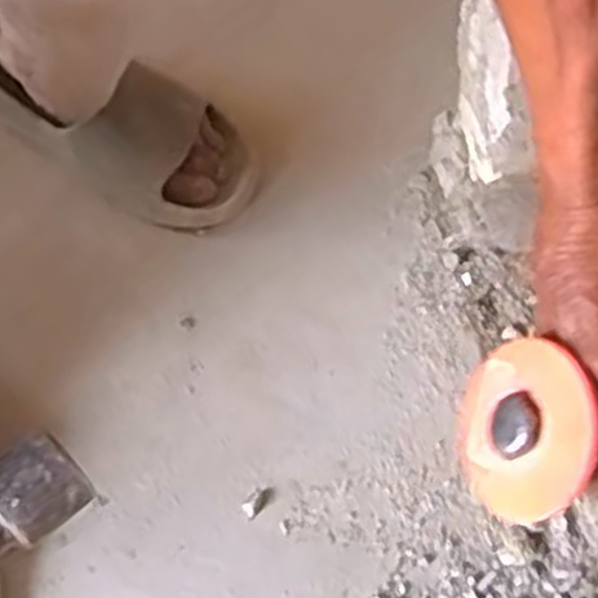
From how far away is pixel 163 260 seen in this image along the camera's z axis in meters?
0.803

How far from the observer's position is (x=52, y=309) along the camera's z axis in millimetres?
783

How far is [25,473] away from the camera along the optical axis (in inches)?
13.65

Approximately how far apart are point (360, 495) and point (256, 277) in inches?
7.99

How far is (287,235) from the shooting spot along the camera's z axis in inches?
31.86

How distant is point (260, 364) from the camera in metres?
0.759

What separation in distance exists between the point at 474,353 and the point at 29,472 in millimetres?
478

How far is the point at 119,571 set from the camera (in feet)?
2.274

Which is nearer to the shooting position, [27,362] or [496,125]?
[496,125]

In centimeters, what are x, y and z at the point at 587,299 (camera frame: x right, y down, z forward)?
(12.1, 0.0, 39.3)

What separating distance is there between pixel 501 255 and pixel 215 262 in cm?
24.0

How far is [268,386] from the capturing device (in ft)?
2.465

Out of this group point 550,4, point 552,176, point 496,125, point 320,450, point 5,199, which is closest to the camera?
point 550,4

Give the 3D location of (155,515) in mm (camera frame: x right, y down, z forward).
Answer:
(-106, 162, 709)

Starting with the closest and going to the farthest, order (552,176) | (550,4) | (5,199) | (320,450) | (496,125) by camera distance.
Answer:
(550,4) < (552,176) < (496,125) < (320,450) < (5,199)

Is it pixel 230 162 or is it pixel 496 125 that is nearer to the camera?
pixel 496 125

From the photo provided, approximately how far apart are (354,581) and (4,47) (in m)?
0.467

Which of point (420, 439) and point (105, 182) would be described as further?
point (105, 182)

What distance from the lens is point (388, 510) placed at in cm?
70.5

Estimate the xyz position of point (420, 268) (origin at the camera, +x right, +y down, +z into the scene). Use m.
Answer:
(0.102, -0.026, 0.796)

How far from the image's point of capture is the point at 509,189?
0.688m

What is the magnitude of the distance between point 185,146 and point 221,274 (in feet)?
0.369

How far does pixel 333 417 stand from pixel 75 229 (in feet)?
0.886
